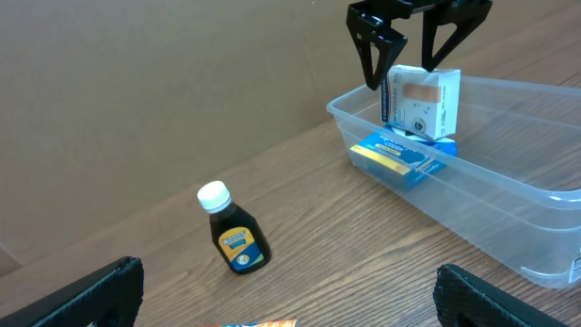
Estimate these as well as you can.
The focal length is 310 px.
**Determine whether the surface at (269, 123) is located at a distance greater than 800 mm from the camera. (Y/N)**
N

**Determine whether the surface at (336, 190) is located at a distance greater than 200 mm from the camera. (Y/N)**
Y

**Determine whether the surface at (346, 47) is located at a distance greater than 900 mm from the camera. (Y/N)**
N

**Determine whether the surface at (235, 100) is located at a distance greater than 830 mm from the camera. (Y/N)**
N

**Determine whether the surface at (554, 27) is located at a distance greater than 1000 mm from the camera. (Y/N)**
N

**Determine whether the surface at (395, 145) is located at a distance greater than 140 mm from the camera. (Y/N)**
Y

